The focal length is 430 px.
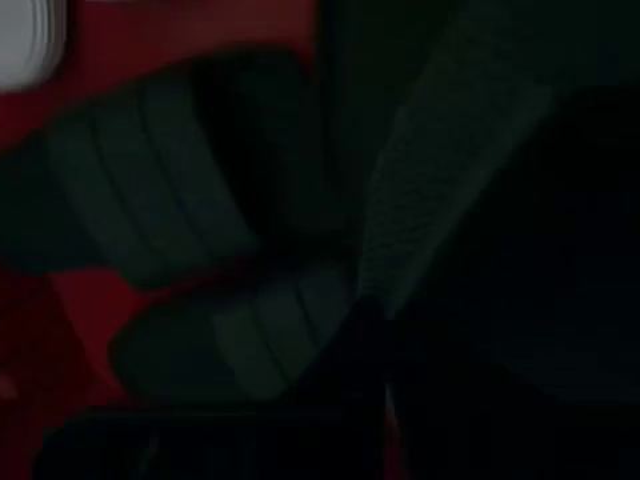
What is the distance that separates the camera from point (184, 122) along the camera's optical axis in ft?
0.544

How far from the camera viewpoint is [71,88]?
0.229 meters

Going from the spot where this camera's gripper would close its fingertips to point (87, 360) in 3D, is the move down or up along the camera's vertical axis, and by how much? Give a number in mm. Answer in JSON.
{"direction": "down", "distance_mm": 63}

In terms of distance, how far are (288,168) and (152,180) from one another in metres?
0.055

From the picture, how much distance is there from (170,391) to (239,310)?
96mm

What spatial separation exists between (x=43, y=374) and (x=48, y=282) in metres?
0.058

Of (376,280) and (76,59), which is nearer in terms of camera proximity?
(376,280)

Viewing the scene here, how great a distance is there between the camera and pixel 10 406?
260 millimetres

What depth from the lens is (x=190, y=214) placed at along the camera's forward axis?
0.584 ft

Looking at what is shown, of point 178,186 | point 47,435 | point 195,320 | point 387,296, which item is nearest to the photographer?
point 387,296

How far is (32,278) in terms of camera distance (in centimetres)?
27.3

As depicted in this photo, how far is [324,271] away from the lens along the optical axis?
0.181m

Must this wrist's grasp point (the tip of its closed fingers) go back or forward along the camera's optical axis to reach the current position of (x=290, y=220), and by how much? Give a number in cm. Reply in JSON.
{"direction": "forward", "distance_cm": 8.4}

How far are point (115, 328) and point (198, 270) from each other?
0.126 meters

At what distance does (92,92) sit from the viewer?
227 mm

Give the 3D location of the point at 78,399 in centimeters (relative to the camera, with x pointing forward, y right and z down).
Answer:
(29.7, -16.2, 10.7)

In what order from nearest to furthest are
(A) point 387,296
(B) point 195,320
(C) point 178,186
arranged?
(A) point 387,296 → (C) point 178,186 → (B) point 195,320

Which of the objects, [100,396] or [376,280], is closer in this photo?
[376,280]

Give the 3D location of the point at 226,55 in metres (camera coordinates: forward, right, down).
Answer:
(0.178, -0.038, -0.075)

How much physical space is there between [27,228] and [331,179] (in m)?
0.166

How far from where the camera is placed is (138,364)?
249 millimetres

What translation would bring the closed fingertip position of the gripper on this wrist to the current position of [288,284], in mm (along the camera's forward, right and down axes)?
(73, -29, -2)

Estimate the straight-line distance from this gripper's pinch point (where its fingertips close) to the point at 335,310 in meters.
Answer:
0.073

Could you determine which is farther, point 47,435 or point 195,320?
point 47,435

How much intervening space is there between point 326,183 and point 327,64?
4.9cm

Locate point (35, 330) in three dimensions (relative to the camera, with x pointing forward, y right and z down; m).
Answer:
(0.275, -0.176, 0.056)

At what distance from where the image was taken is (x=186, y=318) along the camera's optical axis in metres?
0.224
